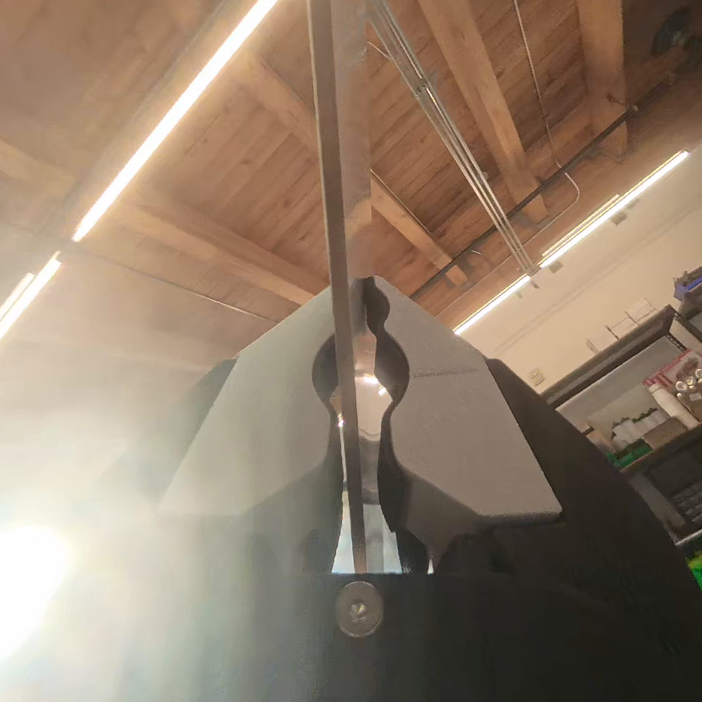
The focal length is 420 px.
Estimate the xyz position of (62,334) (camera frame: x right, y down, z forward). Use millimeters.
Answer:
(-1736, -117, 2594)

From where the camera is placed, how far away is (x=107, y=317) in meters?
2.92

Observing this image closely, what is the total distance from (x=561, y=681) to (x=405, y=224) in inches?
123.82

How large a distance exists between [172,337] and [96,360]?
1.805 ft

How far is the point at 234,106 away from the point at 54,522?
290.4 centimetres

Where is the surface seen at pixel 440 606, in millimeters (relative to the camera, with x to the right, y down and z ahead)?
(11, 30, 53)

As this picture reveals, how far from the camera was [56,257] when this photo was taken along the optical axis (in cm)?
136.2

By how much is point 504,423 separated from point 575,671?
0.04 meters

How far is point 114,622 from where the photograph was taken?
0.05m

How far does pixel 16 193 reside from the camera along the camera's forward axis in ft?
6.80

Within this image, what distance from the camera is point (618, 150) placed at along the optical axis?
350.4 cm

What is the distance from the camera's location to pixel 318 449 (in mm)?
77

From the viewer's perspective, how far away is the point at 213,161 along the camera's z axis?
2351 millimetres

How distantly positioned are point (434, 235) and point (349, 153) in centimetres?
389.9

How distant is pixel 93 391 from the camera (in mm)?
3470

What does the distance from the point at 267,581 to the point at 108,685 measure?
0.060 feet

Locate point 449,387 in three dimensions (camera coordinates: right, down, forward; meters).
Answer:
(0.021, 0.007, 0.088)

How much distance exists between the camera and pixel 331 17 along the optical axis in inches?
2.99
